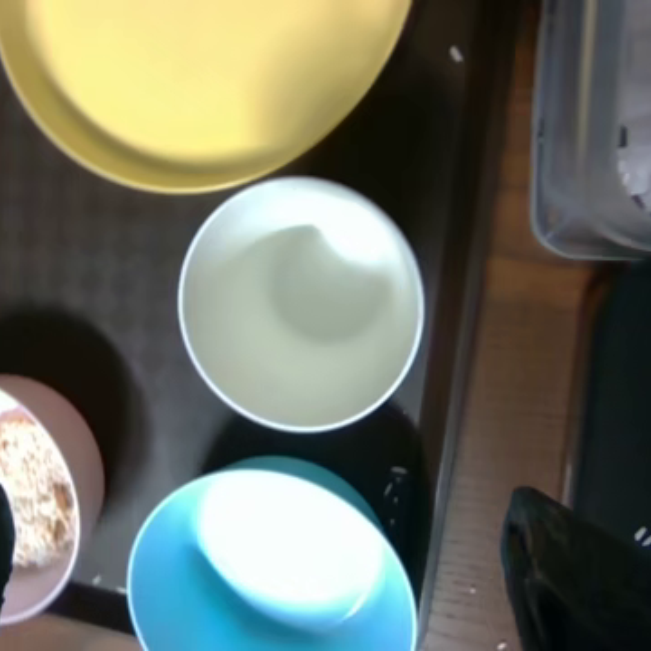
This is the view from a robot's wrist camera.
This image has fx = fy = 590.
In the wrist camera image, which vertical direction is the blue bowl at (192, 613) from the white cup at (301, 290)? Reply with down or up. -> Down.
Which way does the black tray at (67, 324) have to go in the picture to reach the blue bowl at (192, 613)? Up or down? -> Down.
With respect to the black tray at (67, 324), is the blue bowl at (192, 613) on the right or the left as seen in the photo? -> Right.
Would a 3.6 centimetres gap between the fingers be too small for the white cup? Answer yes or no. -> Yes.
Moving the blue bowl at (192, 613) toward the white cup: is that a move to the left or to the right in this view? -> Right.
